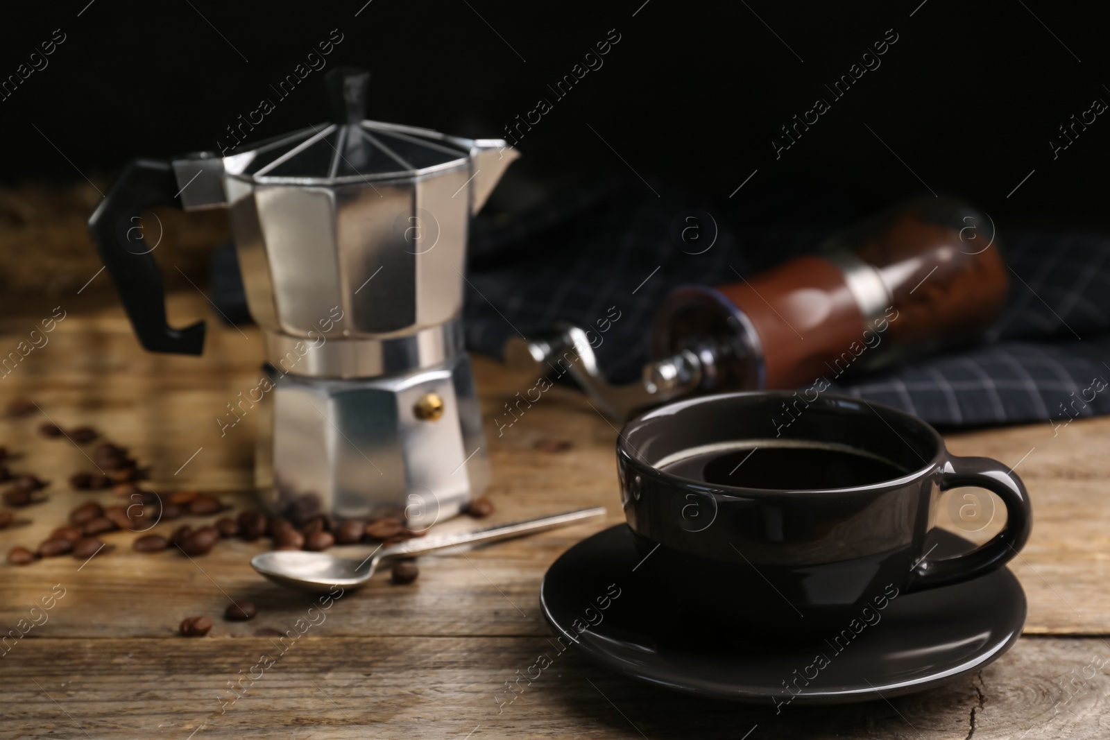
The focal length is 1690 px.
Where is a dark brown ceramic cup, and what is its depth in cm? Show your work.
Position in the image: (793, 515)
Edges: (621, 485), (1030, 521)
Span in the image = √((1030 - 621)² + (521 - 485)²) = 411 px
Physical span ≈ 12.0 cm
Depth = focal length · physical span / span in the image = 1690 · 12.0 / 411 = 49.3 cm
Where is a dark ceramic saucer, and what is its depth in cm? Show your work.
Position in the image: (766, 658)
Edges: (543, 612), (1009, 645)
Span in the image = √((1009 - 543)² + (645 - 612)²) = 467 px
Physical span ≈ 13.7 cm
Depth = focal length · physical span / span in the image = 1690 · 13.7 / 467 = 49.6 cm
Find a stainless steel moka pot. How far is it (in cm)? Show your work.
Position in the image: (336, 301)
Edges: (275, 138), (422, 527)
Span in the image = √((422 - 275)² + (527 - 138)²) = 416 px
Physical span ≈ 15.2 cm
Depth = focal length · physical span / span in the image = 1690 · 15.2 / 416 = 61.8 cm
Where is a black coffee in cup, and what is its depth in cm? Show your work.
Position in the image: (782, 467)
Edges: (658, 465), (907, 471)
Span in the image = √((907 - 658)² + (471 - 465)²) = 249 px
Physical span ≈ 7.8 cm
Depth = focal length · physical span / span in the image = 1690 · 7.8 / 249 = 52.9 cm
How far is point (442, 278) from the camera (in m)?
0.625
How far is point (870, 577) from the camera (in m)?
0.489
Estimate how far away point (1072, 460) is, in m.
0.688
